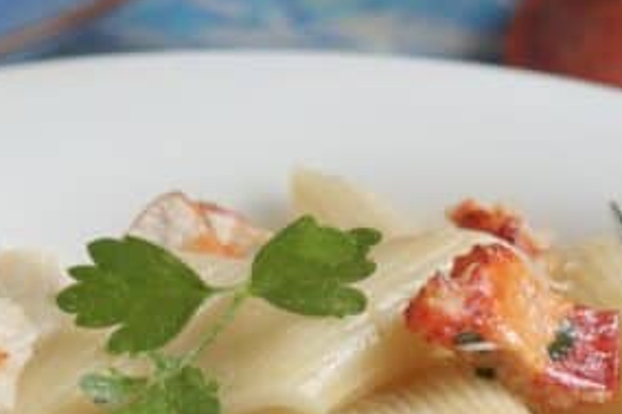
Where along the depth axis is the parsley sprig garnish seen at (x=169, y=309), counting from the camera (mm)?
713mm.
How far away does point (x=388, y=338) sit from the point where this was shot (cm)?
72.3cm.
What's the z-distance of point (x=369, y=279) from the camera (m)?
0.728m.
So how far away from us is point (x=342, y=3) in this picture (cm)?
101.5cm.
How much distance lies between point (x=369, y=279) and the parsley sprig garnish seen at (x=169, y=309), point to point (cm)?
3.5cm.
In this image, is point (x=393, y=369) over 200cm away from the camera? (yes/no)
No.
